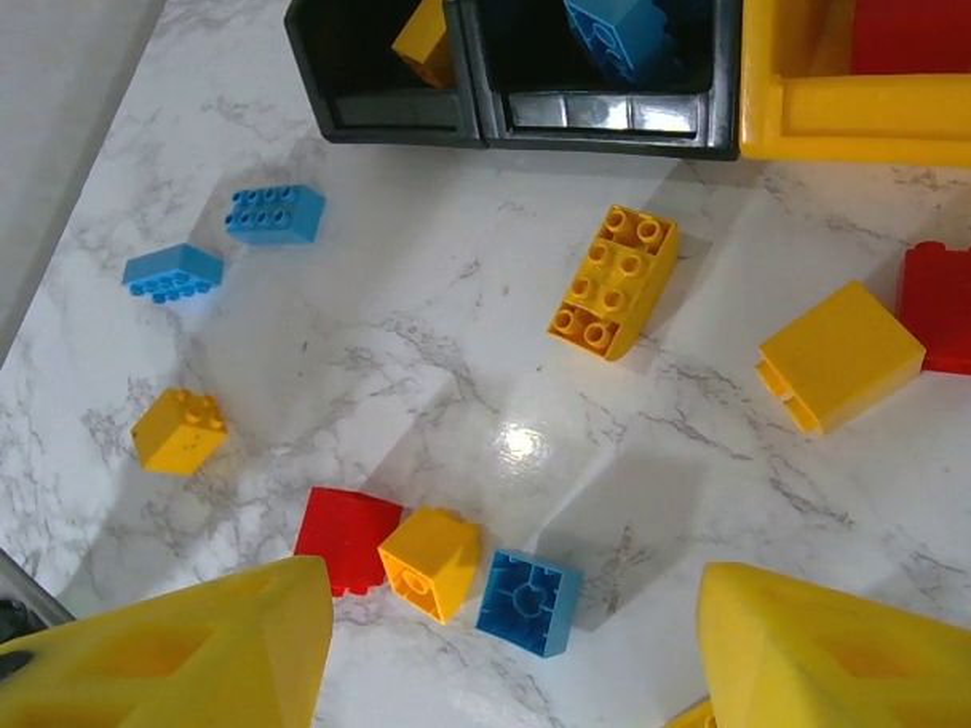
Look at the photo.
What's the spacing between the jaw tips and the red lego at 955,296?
about 7.4 inches
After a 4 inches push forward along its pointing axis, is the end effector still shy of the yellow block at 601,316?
yes
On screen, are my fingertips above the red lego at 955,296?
no
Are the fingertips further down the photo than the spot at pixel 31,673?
no
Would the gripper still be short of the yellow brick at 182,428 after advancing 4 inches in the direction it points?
yes
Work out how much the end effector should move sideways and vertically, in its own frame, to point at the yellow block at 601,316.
1.4 inches right, then 0.9 inches down
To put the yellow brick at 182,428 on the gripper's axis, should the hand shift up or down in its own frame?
down
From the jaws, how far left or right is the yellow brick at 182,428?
7.5 inches left
